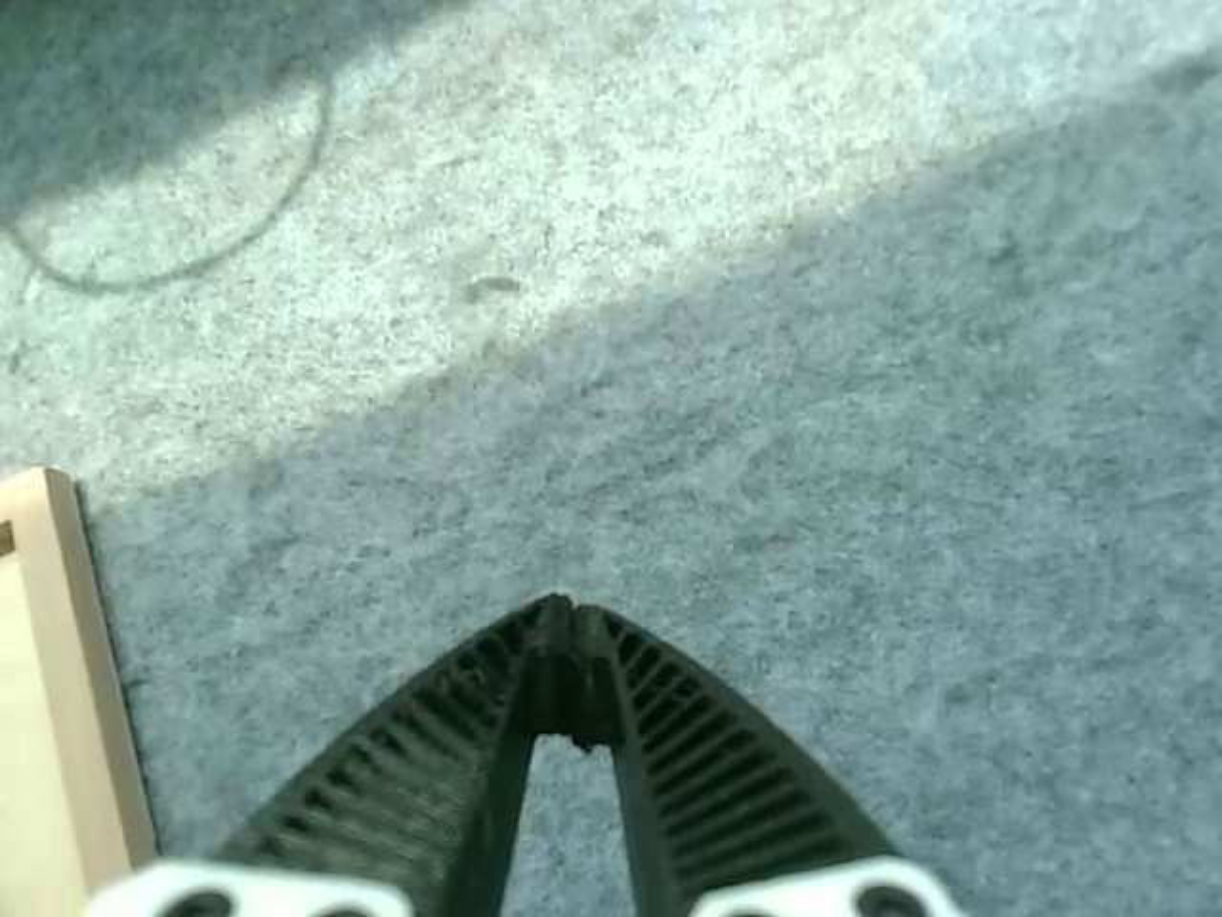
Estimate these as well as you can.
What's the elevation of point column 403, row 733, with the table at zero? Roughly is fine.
approximately 3 inches
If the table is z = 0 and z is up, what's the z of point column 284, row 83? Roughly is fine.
approximately 0 inches
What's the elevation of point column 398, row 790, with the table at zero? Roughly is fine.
approximately 3 inches
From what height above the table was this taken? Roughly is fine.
approximately 7 inches
